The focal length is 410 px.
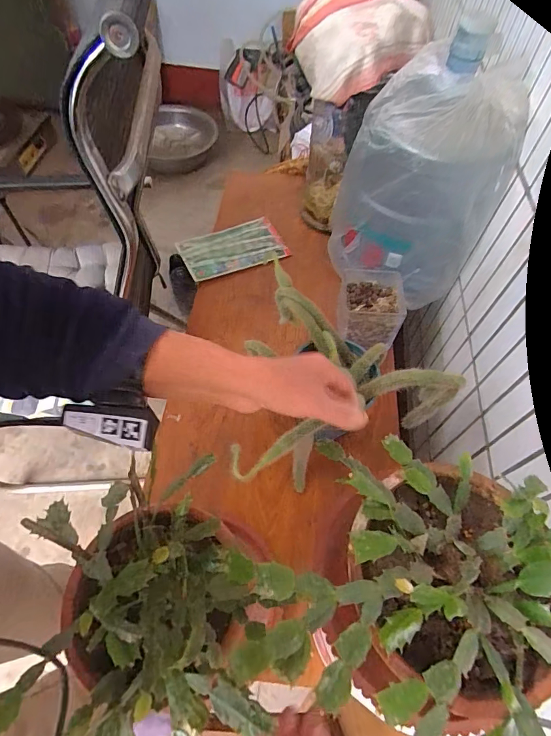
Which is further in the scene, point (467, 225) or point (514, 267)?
point (467, 225)

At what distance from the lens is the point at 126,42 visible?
1.125 feet

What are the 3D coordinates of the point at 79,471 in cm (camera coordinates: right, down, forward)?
(-57.6, 30.3, 119.1)

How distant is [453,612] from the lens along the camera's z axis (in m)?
0.284

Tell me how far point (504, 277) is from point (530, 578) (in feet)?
1.773

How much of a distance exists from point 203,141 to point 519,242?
6.039 ft

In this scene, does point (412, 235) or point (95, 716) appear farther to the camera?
point (412, 235)

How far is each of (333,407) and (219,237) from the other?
799 millimetres

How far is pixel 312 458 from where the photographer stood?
0.755m

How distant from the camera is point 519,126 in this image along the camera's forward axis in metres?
0.666

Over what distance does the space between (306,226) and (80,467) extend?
95.2 centimetres

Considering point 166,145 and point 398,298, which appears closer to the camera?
point 398,298

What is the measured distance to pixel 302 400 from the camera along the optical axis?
13.50 inches

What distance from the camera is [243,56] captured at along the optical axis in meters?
1.908

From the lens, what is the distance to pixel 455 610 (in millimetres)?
284

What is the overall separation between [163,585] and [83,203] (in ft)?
6.002

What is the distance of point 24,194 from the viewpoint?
1.843 meters

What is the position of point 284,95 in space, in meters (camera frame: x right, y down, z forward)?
(0.042, -1.259, 1.873)

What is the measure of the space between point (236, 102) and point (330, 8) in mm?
1660

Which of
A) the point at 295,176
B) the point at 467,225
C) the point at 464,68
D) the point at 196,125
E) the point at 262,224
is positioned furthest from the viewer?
the point at 196,125

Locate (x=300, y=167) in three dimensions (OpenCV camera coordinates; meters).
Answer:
(0.073, -0.591, 1.193)

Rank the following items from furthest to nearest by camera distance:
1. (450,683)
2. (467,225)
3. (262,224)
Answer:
1. (262,224)
2. (467,225)
3. (450,683)

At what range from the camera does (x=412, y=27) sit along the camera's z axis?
0.727 meters
